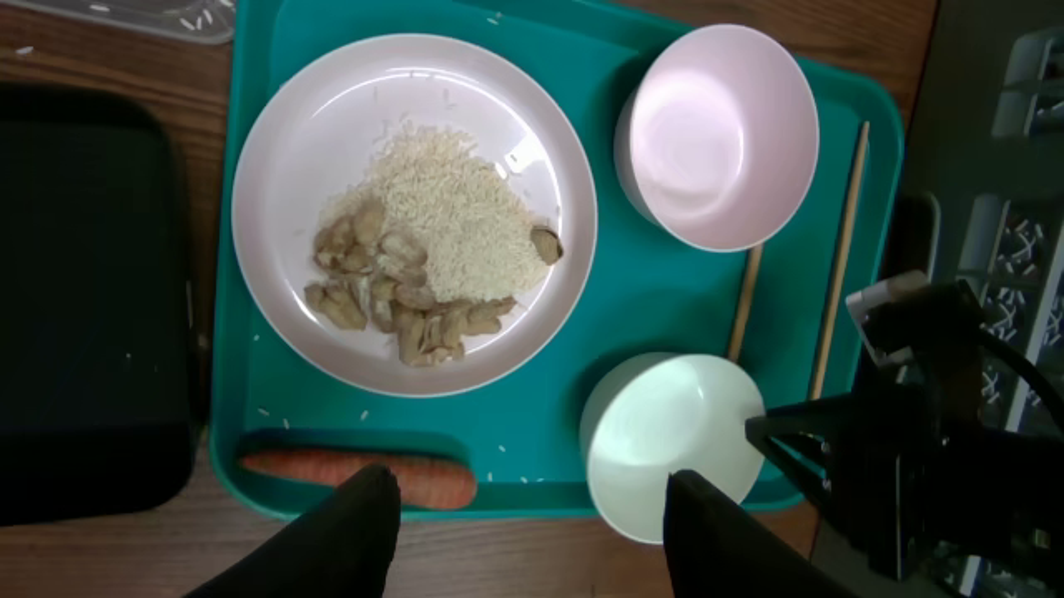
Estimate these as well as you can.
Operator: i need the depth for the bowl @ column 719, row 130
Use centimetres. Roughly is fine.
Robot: It's 33 centimetres away.
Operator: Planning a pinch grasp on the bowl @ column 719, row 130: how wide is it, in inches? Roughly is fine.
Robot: Roughly 4 inches.
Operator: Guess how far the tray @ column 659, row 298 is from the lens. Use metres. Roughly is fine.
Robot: Close to 0.35 metres.
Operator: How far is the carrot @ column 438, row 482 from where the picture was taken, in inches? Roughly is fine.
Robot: I'd say 12 inches.
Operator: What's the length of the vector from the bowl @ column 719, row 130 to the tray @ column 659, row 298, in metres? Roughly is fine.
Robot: Just about 0.11 metres.
